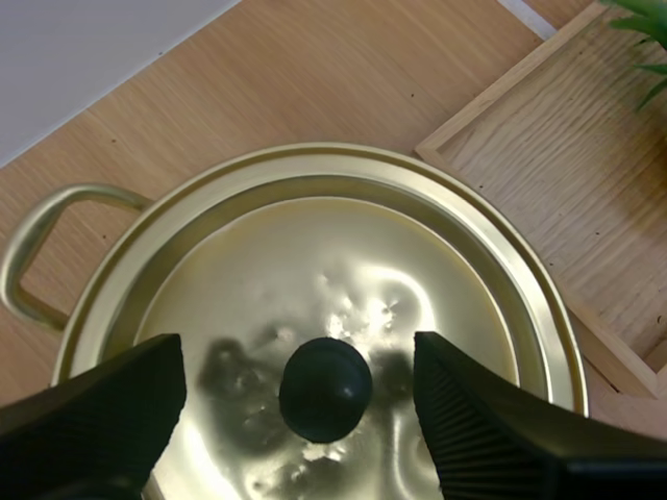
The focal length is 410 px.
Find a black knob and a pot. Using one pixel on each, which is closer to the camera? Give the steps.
Black knob: at (327, 382), depth: about 10.4 cm
Pot: at (290, 245), depth: about 14.5 cm
Depths: 10.4 < 14.5
Closer to the camera: black knob
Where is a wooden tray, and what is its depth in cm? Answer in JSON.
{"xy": [554, 143], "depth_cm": 22.2}
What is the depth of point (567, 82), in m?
0.231
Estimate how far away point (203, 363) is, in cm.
13.4
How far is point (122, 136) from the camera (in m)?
0.228
